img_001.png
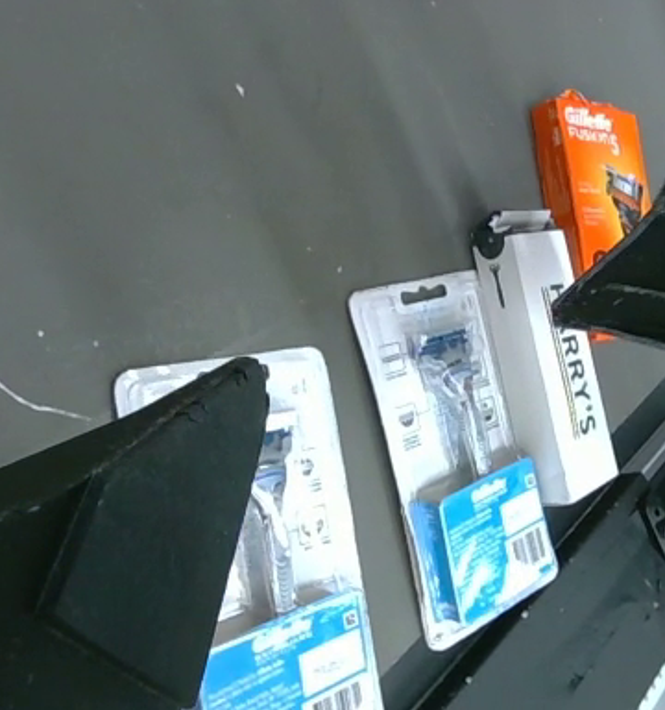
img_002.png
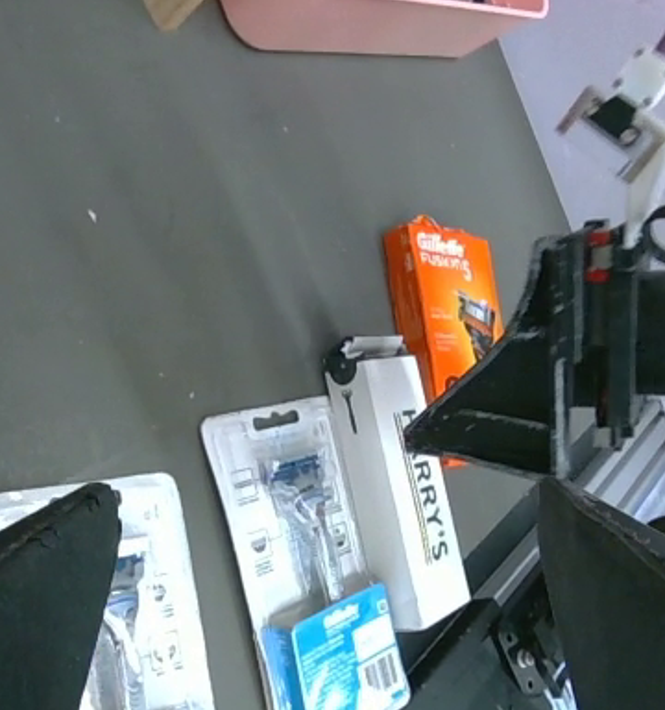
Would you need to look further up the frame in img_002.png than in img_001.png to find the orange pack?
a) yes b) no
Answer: b
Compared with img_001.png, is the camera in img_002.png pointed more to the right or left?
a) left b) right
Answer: b
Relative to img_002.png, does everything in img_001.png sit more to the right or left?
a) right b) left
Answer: a
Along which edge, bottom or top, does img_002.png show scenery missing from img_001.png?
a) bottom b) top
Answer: b
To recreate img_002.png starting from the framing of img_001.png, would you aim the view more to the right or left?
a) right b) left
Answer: a
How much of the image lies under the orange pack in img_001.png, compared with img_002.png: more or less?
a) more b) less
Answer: a
